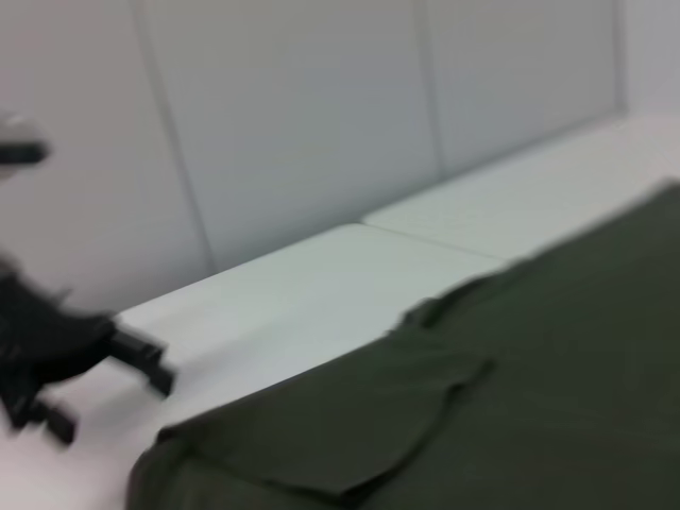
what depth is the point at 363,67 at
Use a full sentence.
Looking through the camera, the point at 363,67 is about 38.0 in away.

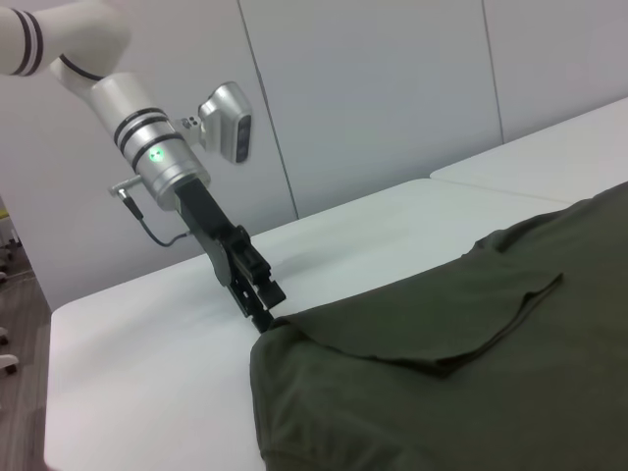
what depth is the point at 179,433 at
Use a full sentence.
Looking through the camera, the point at 179,433 is about 17.9 in away.

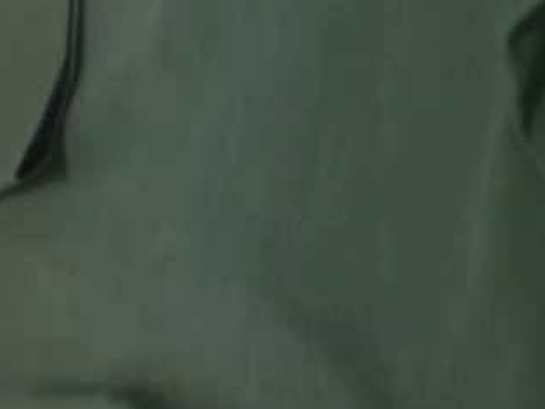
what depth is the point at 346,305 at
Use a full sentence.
Looking through the camera, the point at 346,305 is about 10.2 in away.

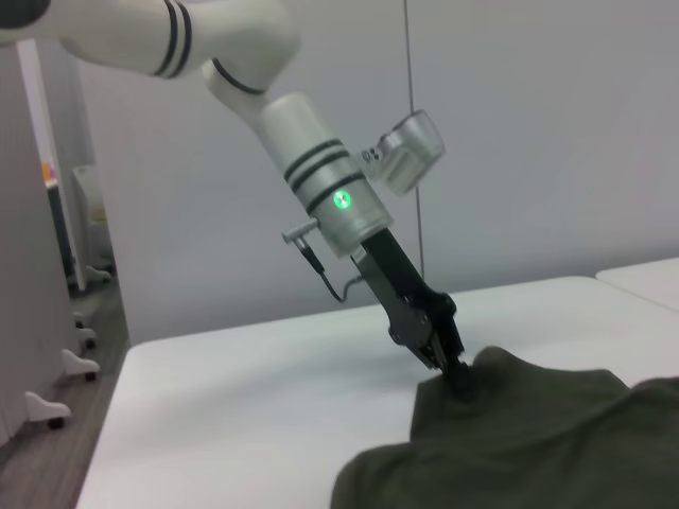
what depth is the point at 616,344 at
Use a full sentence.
Looking through the camera, the point at 616,344 is about 25.3 in away.

